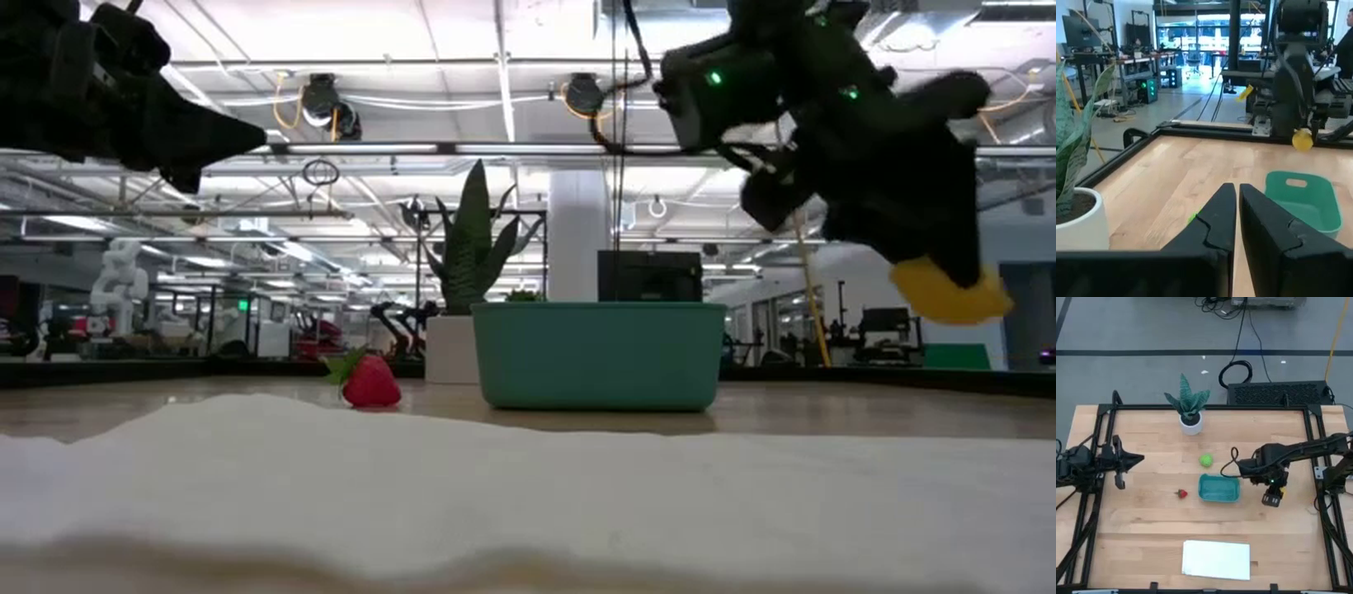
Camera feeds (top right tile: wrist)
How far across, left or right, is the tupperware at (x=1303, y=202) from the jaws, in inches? 5.5 in to the right
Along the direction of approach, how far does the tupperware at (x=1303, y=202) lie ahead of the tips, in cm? 30.2 cm
